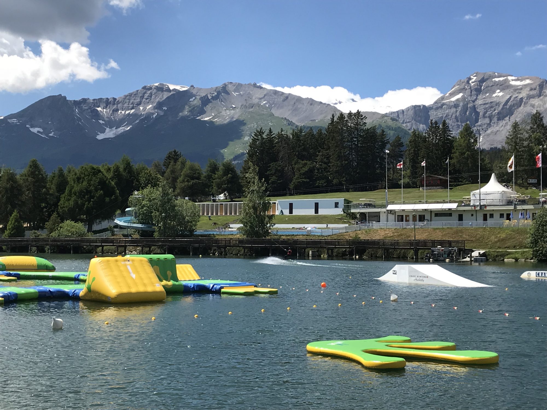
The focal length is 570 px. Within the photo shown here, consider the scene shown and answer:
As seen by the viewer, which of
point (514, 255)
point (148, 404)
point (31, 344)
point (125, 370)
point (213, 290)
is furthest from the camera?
point (514, 255)

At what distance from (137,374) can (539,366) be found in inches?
583

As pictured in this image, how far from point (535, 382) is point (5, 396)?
17.0 metres

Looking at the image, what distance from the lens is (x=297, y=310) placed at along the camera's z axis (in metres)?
34.5

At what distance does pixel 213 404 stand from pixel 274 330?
37.1 ft

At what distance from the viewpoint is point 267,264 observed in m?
73.8

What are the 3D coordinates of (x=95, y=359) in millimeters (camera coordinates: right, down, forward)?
(-6759, 5868, 21750)

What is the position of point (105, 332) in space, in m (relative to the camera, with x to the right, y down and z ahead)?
(-7.80, 5.92, 26.61)

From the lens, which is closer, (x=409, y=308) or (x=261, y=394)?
(x=261, y=394)

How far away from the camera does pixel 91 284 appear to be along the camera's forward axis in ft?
119

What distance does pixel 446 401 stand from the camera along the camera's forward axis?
17.3 meters

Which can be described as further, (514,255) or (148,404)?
(514,255)

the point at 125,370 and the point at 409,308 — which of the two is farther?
the point at 409,308

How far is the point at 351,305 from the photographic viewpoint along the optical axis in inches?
1463

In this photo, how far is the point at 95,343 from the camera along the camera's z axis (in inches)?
965

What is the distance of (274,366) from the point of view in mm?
21250

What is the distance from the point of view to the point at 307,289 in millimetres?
46219

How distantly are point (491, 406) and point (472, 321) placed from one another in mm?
15012

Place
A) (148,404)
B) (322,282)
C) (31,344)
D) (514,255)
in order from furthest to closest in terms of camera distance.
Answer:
(514,255), (322,282), (31,344), (148,404)

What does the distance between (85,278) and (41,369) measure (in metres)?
29.2

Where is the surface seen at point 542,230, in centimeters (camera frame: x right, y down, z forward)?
(3381, 318, 7219)

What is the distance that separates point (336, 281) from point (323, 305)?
52.0ft

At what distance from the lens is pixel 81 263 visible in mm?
75812
